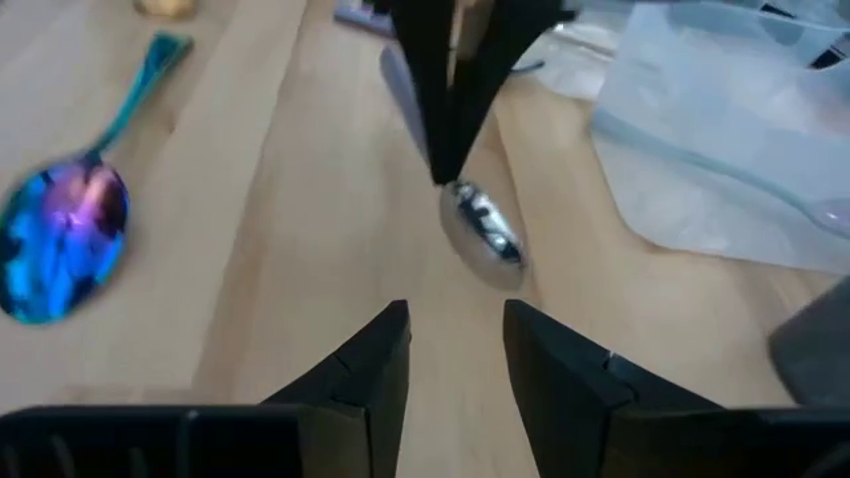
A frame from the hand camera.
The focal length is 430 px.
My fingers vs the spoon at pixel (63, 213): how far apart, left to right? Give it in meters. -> Left: 0.151 m
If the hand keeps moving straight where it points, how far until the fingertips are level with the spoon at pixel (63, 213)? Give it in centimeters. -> 6.3 cm
